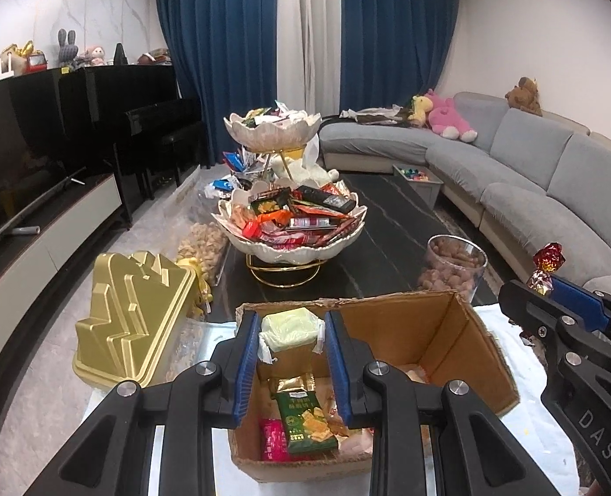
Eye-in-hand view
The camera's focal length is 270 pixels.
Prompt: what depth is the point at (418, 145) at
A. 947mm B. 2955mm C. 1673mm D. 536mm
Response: C

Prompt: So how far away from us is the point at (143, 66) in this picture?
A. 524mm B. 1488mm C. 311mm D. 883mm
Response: B

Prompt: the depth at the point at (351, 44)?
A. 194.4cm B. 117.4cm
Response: A

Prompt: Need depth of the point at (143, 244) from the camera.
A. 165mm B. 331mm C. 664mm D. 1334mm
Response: D

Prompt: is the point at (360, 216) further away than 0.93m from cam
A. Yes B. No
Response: B

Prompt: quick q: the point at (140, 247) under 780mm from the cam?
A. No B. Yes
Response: A

